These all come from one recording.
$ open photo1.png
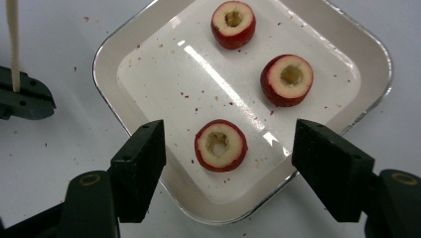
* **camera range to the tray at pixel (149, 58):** 0.164m
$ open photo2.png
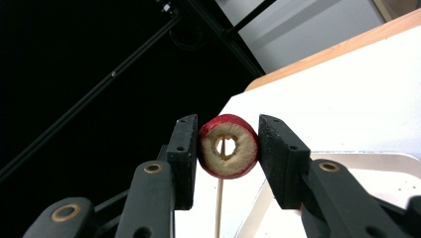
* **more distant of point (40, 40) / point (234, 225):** Point (40, 40)
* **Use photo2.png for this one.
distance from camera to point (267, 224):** 0.232m
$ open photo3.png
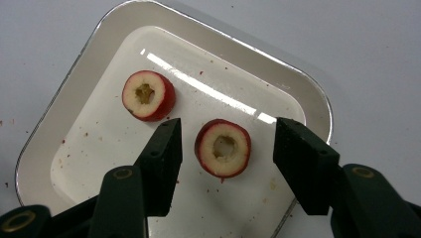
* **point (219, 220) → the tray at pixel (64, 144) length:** 0.117m
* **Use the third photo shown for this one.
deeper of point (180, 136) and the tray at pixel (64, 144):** The tray at pixel (64, 144)
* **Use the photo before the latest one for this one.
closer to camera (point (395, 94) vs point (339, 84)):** Point (395, 94)
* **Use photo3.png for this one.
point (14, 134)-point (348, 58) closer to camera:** Point (348, 58)
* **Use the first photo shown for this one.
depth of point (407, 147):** 0.126m
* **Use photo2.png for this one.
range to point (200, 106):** 1.421m
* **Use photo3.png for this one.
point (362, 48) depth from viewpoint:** 0.122m
